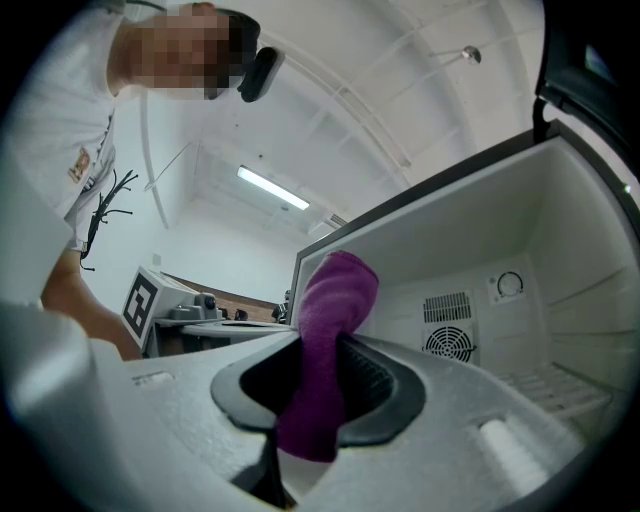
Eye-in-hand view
> Estimate the distance between the camera and the cloth near column 329, row 300. Answer in a sentence.
In camera coordinates, the cloth near column 329, row 300 has a depth of 10.7 cm.
> Compare the round fan vent near column 447, row 342 with the point at column 191, row 190: which one is closer to the camera? Answer in a sentence.
Of the round fan vent near column 447, row 342 and the point at column 191, row 190, the shallower in depth is the round fan vent near column 447, row 342.
> What's the front-to-back distance from the point at column 356, row 362 to the point at column 303, row 346, relative to the camera? Answer in a sentence.
The camera's distance to the point at column 303, row 346 is greater than its distance to the point at column 356, row 362 by 2.2 cm.
> Tell me whether the point at column 282, row 135 is closer to the camera than the point at column 195, row 194.
yes
> What's the depth of the point at column 302, row 272 in this frame? Answer in a sentence.
Measured from the camera, the point at column 302, row 272 is 27.7 cm away.
